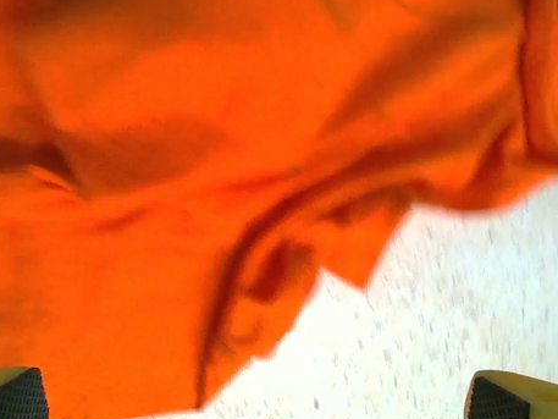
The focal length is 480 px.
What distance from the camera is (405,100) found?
287mm

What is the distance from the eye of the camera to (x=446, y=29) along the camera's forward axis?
0.292 meters

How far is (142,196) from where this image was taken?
0.223 m

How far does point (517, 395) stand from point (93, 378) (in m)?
0.227

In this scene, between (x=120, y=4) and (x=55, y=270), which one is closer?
(x=120, y=4)

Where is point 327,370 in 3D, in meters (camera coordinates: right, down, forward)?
(0.032, 0.106, 0.313)

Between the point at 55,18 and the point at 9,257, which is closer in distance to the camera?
the point at 55,18

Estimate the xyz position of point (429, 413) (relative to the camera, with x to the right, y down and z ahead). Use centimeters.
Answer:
(11.1, 15.2, 35.7)

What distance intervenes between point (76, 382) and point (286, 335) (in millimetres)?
125

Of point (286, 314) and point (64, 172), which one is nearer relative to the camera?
point (64, 172)

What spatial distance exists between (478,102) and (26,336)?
299mm

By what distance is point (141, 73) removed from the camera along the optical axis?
204 mm

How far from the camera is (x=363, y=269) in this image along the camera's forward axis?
30.5 centimetres

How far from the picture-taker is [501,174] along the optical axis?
0.321m

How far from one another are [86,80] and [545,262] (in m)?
0.348

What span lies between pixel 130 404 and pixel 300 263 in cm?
12.6

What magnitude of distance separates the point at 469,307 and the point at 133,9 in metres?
0.296

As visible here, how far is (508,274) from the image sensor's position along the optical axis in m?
0.361

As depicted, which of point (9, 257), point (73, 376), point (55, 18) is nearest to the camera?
point (55, 18)

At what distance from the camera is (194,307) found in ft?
0.857

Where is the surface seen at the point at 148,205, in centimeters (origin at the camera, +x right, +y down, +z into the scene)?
(-6.6, -0.2, 23.5)

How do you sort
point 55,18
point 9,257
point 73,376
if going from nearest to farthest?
point 55,18
point 9,257
point 73,376

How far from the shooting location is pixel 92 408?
0.253m
